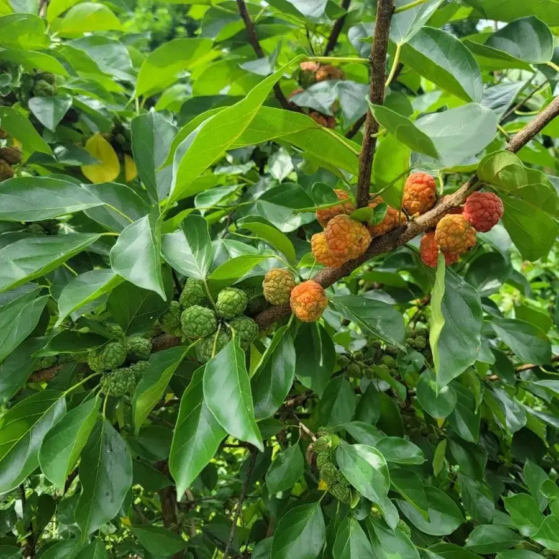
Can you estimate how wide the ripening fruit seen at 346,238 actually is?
Probably around 25 millimetres.
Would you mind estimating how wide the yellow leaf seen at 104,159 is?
Around 33 millimetres across.
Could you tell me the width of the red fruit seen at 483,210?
It measures about 22 millimetres.
